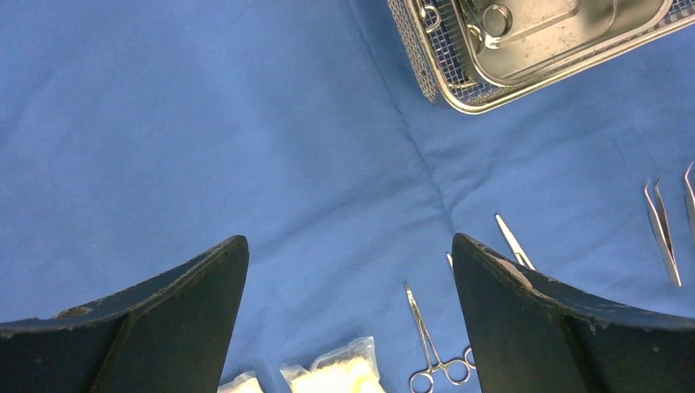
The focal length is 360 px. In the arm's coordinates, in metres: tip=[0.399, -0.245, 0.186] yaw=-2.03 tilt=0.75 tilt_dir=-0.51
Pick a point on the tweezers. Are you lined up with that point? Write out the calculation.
Tweezers: at (657, 210)
Where the gripper would land, going straight down: (340, 194)
Gap right in the picture: about 0.304 m
Gap up in the picture: about -0.021 m
Picture right, in the arm's axes = (cos(yaw), sin(yaw)) = (cos(-2.03), sin(-2.03)) = (-0.443, -0.896)
Picture up, in the arm's axes = (-sin(yaw), cos(yaw)) = (0.896, -0.443)
Move = gap right * picture right + gap up * picture up = 0.304 * (-0.443, -0.896) + (-0.021) * (0.896, -0.443) = (-0.153, -0.263) m
Goal = tip + move = (0.399, -0.245) + (-0.153, -0.263) = (0.246, -0.508) m
Distance to move = sqrt((-0.153)^2 + (-0.263)^2) = 0.304 m
Lined up (within 0.02 m)? 0.304 >= 0.02, so no
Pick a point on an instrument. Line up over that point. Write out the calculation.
Instrument: at (442, 366)
Where the gripper would land, going straight down: (340, 194)
Gap right in the picture: about 0.100 m
Gap up in the picture: about -0.175 m
Picture right, in the arm's axes = (cos(yaw), sin(yaw)) = (cos(-2.03), sin(-2.03)) = (-0.443, -0.896)
Picture up, in the arm's axes = (-sin(yaw), cos(yaw)) = (0.896, -0.443)
Move = gap right * picture right + gap up * picture up = 0.100 * (-0.443, -0.896) + (-0.175) * (0.896, -0.443) = (-0.201, -0.012) m
Goal = tip + move = (0.399, -0.245) + (-0.201, -0.012) = (0.198, -0.257) m
Distance to move = sqrt((-0.201)^2 + (-0.012)^2) = 0.201 m
Lined up already (within 0.02 m)? 0.201 >= 0.02, so no
